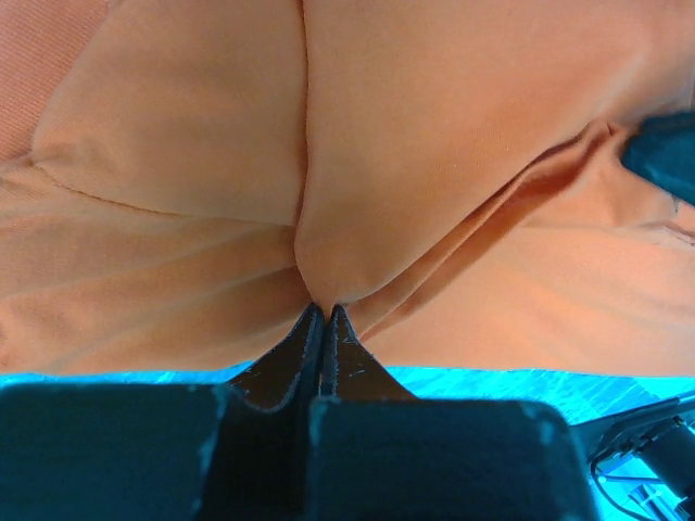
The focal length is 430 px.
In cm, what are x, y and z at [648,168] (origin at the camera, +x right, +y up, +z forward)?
(9.5, 3.0, 13.1)

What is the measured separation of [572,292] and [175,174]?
0.707 ft

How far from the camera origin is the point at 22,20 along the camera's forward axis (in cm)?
8.7

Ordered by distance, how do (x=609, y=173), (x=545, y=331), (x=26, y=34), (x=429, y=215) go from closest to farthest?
1. (x=26, y=34)
2. (x=429, y=215)
3. (x=609, y=173)
4. (x=545, y=331)

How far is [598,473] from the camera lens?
511mm

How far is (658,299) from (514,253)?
0.158m

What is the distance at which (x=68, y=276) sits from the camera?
0.113m

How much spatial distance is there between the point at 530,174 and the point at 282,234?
94mm

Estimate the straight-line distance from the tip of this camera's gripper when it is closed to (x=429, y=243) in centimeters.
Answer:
4.3

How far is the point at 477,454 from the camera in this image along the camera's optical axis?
31 millimetres

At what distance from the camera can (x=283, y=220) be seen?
133mm

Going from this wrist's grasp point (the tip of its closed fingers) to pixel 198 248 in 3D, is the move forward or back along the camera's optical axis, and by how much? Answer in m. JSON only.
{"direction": "back", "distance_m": 0.023}

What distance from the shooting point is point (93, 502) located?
0.029 metres

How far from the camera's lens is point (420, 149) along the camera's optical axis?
0.133 metres

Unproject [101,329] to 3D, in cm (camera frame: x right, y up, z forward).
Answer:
(-7.2, -2.0, 12.4)

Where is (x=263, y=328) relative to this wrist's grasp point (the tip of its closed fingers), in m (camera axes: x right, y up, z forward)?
(-0.024, -0.006, 0.007)

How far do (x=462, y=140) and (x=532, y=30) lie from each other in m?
0.036

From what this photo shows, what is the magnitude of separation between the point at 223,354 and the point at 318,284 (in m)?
0.046

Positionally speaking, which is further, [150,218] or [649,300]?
[649,300]

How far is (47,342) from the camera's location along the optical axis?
11.9 cm

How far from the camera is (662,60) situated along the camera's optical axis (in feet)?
0.475

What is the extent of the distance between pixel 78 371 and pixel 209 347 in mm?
40

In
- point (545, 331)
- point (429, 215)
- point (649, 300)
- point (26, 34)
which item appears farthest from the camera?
point (649, 300)

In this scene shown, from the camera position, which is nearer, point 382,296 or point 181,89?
point 181,89

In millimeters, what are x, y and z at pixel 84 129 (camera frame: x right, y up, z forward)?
(-59, 30, 94)

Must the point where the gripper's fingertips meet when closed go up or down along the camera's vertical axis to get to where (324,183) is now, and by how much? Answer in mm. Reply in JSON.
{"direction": "up", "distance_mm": 42}

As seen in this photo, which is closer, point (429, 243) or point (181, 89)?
point (181, 89)
